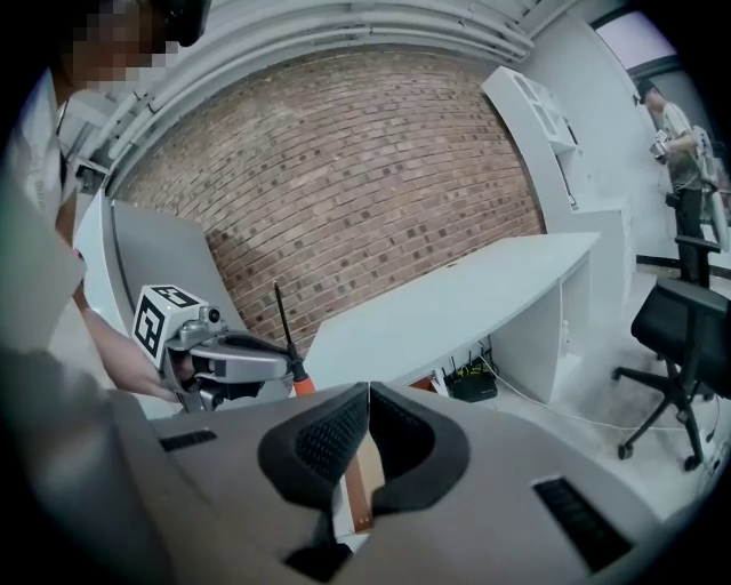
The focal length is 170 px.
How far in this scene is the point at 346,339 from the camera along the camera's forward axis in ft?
1.860

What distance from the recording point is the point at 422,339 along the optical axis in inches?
15.19

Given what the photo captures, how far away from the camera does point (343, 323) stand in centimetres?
73.1

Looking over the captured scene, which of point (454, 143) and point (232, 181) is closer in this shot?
point (232, 181)

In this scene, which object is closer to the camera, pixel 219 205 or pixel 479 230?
pixel 219 205

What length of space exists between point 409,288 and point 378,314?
241 mm

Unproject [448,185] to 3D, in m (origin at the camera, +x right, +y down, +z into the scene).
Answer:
(0.473, -0.643, 0.863)

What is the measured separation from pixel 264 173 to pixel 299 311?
2.519ft

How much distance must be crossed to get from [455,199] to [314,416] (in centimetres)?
115.8

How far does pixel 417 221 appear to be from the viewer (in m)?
0.874

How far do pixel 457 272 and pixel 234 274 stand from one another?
1.116 meters

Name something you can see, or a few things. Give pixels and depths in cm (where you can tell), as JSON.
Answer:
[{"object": "desk", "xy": [457, 303], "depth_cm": 47.0}, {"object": "chair", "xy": [685, 333]}, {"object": "screwdriver", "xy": [283, 325]}, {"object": "brick wall", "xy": [342, 171], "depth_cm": 77.8}]

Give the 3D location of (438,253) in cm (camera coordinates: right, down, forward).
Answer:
(39.5, -23.5, 91.9)

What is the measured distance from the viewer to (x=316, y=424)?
0.200 ft

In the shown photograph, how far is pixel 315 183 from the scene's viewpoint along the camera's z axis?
771 millimetres

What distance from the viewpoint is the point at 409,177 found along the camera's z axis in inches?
32.60

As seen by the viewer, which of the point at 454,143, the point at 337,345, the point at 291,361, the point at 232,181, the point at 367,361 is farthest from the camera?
the point at 454,143

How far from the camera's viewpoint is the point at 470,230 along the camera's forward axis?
0.926 meters
